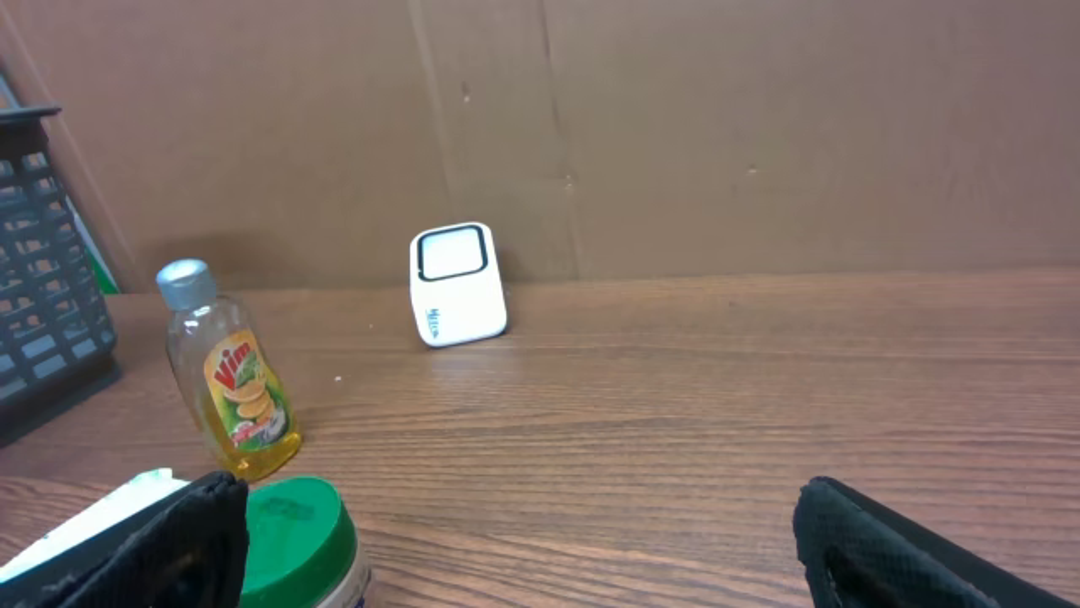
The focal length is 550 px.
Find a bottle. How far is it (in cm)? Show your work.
Location: (226, 379)
Endpoints: (172, 264), (271, 472)
Size in pixels = sqrt((271 - 172)^2 + (472 - 264)^2) = 230 px
Physical size: about 16.4 cm
Distance from the camera = focal length * physical size / size in pixels = 550 * 16.4 / 230 = 39.2 cm
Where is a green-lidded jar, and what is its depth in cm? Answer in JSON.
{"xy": [309, 571], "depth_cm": 22.6}
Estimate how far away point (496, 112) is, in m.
0.599
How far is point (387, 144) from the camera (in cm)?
65.7
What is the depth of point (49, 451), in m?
0.488
